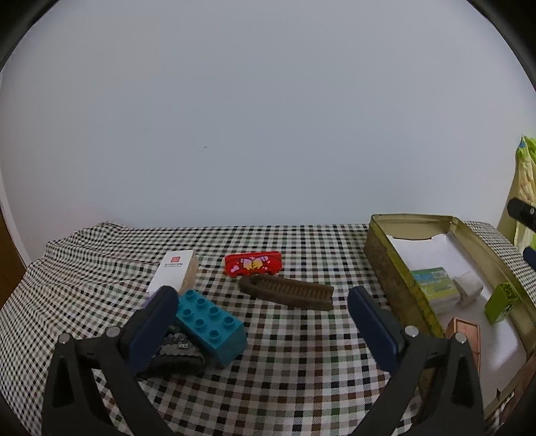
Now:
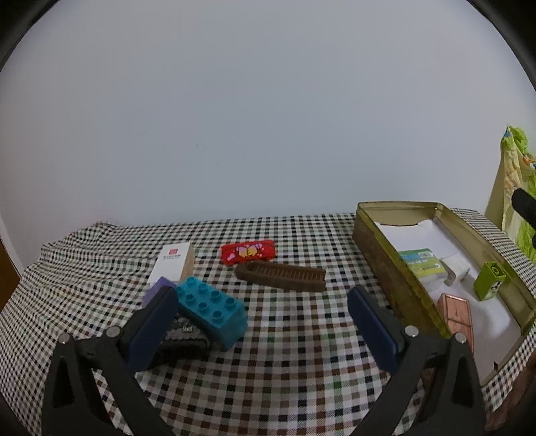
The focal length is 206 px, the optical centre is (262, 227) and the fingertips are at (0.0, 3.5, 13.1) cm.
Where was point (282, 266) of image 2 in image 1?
[288, 281]
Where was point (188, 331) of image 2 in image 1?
[184, 348]
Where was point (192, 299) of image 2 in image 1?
[190, 314]
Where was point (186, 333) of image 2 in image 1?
[182, 349]
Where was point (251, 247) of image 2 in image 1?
[257, 259]
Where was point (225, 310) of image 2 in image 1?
[223, 329]
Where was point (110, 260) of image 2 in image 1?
[112, 263]
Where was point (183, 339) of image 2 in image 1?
[177, 355]
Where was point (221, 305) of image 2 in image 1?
[219, 323]
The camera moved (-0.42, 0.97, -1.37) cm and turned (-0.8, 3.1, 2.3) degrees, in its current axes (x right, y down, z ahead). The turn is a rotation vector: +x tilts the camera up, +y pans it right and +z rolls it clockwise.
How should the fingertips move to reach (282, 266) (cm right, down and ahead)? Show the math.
Match in image 1: (288, 281)
Lens distortion: too large to triangulate
Estimated depth ≈ 22.4 cm
Right of the camera = (x − centre x) × depth ÷ focal length = (282 − 262) × 22.4 ÷ 206 = 2.2 cm
Down from the camera = (y − centre y) × depth ÷ focal length = (266 − 227) × 22.4 ÷ 206 = 4.2 cm
From the fingertips = (right, down, depth) − fingertips = (2.2, 4.2, 22.4) − (0.0, 3.5, 13.1) = (2.2, 0.7, 9.3) cm
Between the fingers? no
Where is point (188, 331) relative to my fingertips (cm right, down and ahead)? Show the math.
Match in image 1: (184, 348)
Lens distortion: too large to triangulate
Estimated depth ≈ 13.9 cm
Right of the camera ≈ -5.8 cm
Down from the camera ≈ 8.2 cm
From the fingertips = (right, down, depth) − fingertips = (-5.8, 8.2, 13.9) − (0.0, 3.5, 13.1) = (-5.8, 4.7, 0.8) cm
Between the fingers? no
